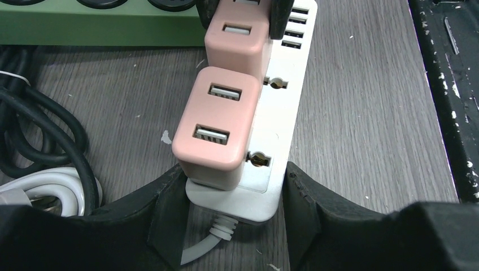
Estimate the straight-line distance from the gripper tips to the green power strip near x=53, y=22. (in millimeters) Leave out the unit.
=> 146
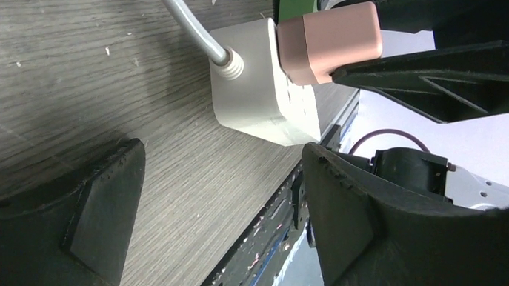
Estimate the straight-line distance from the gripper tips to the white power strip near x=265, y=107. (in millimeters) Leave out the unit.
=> 28
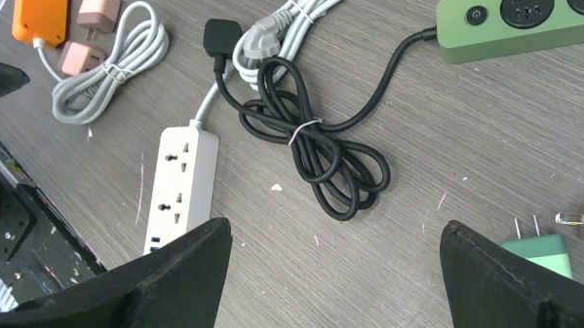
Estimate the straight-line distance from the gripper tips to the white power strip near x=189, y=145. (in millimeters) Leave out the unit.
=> 299
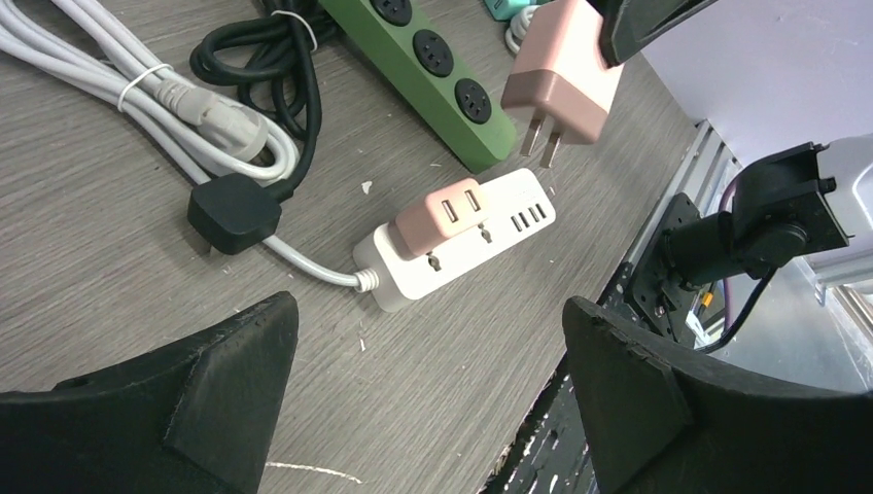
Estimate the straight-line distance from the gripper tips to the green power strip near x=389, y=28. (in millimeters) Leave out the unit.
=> 223
